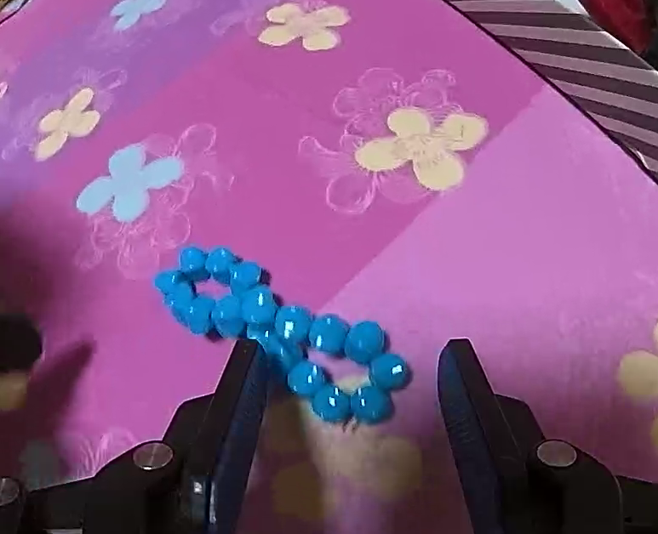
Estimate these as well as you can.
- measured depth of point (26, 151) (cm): 21
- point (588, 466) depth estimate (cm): 7
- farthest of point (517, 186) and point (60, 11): point (60, 11)
